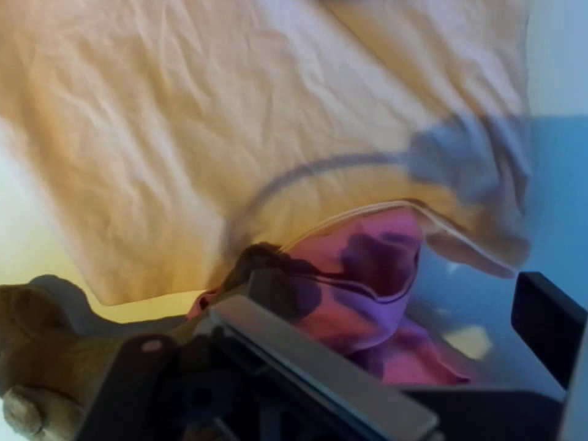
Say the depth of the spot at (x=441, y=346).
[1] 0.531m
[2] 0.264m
[2] 0.264m
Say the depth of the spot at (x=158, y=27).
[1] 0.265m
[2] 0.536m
[1] 0.265m
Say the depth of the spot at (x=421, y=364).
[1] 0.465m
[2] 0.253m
[2] 0.253m
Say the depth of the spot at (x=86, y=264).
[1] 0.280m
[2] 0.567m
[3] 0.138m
[1] 0.280m
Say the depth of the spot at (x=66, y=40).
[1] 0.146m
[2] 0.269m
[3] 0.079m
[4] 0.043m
[2] 0.269m
